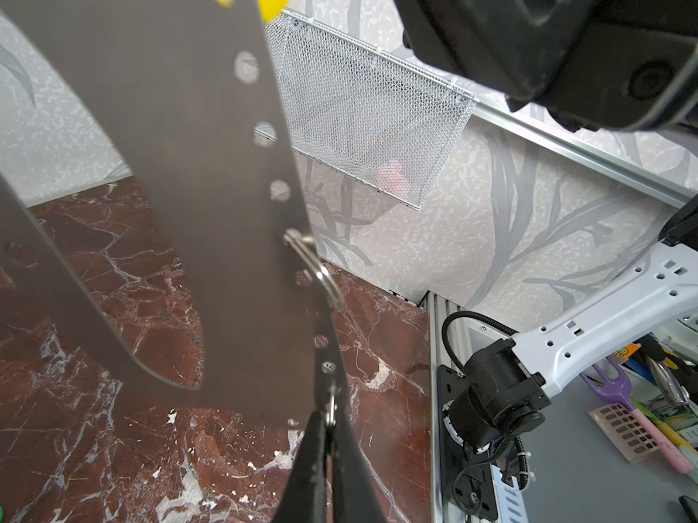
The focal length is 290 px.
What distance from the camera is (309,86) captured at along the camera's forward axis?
0.574 metres

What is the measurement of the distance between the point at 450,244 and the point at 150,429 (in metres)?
0.602

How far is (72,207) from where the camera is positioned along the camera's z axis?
476 millimetres

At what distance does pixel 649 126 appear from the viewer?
0.273 ft

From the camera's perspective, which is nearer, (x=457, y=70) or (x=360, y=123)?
(x=457, y=70)

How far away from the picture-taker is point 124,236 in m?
0.476

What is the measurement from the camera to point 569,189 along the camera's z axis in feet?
1.882

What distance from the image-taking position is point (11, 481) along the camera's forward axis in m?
0.230

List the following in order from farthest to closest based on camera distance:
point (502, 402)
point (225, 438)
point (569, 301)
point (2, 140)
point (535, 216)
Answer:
point (569, 301) → point (535, 216) → point (2, 140) → point (502, 402) → point (225, 438)

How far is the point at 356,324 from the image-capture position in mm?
540

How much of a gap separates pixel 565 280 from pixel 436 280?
10.11 inches

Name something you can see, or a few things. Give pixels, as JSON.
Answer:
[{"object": "keyring", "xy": [324, 276]}]

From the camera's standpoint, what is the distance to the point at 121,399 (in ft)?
1.001

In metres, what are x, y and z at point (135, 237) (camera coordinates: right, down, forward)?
(-0.370, -0.039, 0.485)

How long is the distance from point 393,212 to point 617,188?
1.290ft

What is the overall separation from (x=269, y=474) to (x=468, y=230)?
549mm

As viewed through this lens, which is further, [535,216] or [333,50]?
[535,216]

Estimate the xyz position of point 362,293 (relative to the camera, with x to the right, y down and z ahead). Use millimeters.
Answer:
(27, 63, 615)
